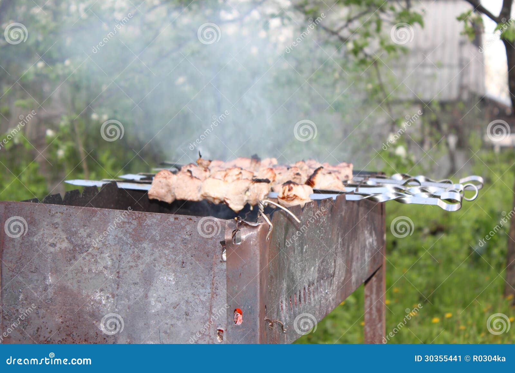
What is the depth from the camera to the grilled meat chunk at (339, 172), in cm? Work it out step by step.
Opposite edges: (322, 165), (353, 165)
Real size parallel to the image plane ~ 18.6 cm
Size in the image = 353 - 322 = 31 px
Focal length ~ 450 px
Distance from the camera = focal length * real size / size in the image = 450 * 18.6 / 31 = 270.0 cm
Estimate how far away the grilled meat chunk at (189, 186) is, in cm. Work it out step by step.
Opposite edges: (188, 171), (188, 200)
Real size parallel to the image plane ~ 14.8 cm
Size in the image = 200 - 171 = 29 px
Distance from the camera = focal length * real size / size in the image = 450 * 14.8 / 29 = 229.7 cm
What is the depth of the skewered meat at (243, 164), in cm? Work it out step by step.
Opposite edges: (226, 167), (261, 162)
Real size parallel to the image plane ~ 21.7 cm
Size in the image = sqrt((261 - 226)**2 + (167 - 162)**2) = 35 px
Distance from the camera = focal length * real size / size in the image = 450 * 21.7 / 35 = 279.0 cm
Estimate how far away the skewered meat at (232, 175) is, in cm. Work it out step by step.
Opposite edges: (210, 175), (253, 174)
Real size parallel to the image plane ~ 21.5 cm
Size in the image = sqrt((253 - 210)**2 + (175 - 174)**2) = 43 px
Distance from the camera = focal length * real size / size in the image = 450 * 21.5 / 43 = 225.0 cm
